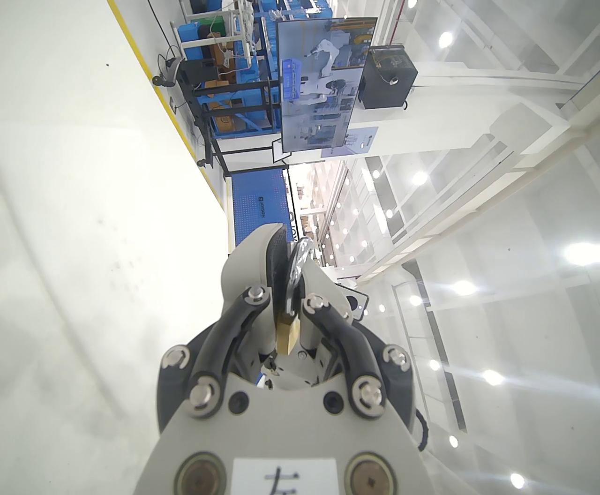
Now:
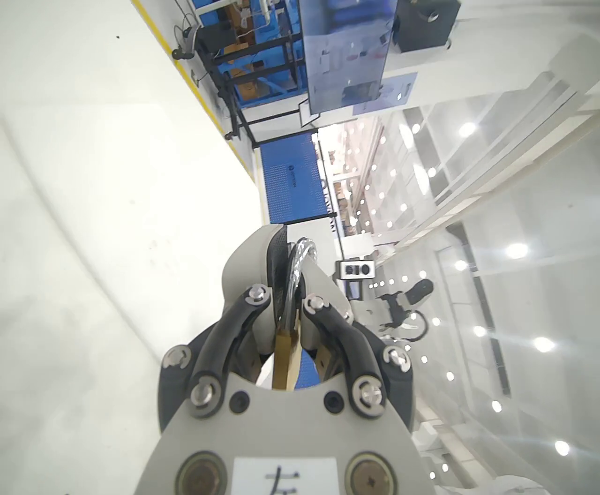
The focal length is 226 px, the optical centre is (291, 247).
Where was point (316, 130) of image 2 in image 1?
[286, 167]
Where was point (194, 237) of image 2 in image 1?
[157, 260]
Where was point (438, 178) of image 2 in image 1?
[395, 220]
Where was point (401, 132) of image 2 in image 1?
[364, 176]
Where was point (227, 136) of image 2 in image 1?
[199, 162]
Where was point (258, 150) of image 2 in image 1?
[229, 179]
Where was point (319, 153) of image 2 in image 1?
[288, 187]
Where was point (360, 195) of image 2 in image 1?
[325, 229]
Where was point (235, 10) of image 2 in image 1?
[219, 49]
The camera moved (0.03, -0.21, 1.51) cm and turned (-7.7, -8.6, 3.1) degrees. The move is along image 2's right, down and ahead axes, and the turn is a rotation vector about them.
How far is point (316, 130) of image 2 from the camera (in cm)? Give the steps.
Match in image 1: (286, 167)
Lens distortion: small
Without the rotation = (286, 167) rotated by (7.7, 8.6, -3.1) degrees = (315, 130)
Shift in x = 315 - 316 = -1 px, too small to triangulate
Depth ≈ 353.0 cm
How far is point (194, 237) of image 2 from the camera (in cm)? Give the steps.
Match in image 1: (157, 260)
Lens distortion: small
Without the rotation = (157, 260) rotated by (7.7, 8.6, -3.1) degrees = (199, 236)
Shift in x = 199 - 194 = 5 px, too small to triangulate
Depth ≈ 34.1 cm
